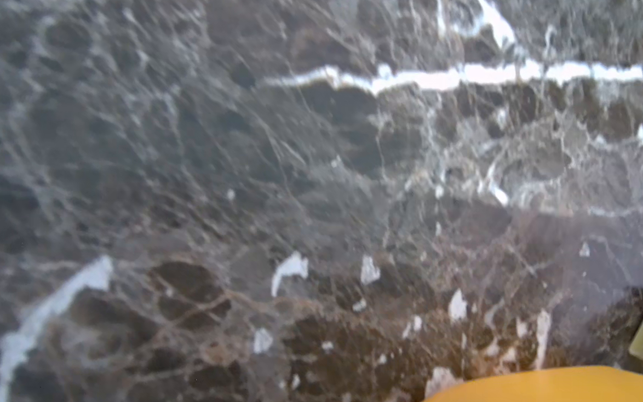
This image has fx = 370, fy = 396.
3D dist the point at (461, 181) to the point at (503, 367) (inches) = 2.5
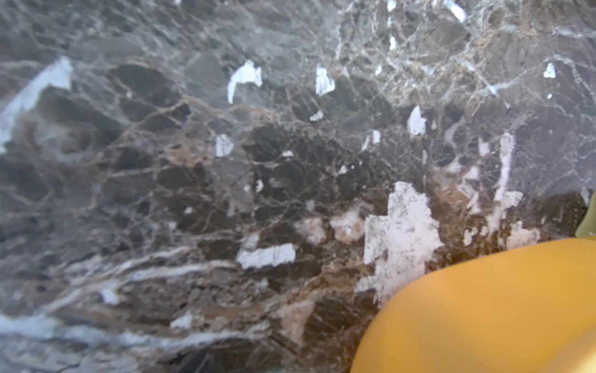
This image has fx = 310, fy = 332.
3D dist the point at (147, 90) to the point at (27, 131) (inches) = 1.0
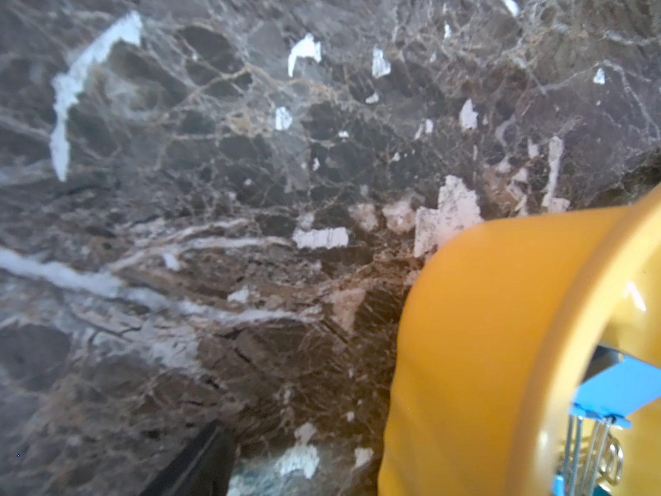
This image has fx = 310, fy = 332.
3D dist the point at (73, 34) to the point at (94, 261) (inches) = 2.0
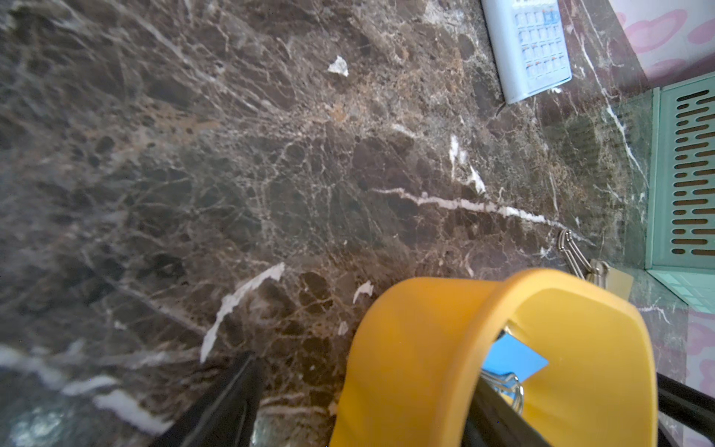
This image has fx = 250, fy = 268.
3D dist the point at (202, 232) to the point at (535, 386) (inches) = 7.8
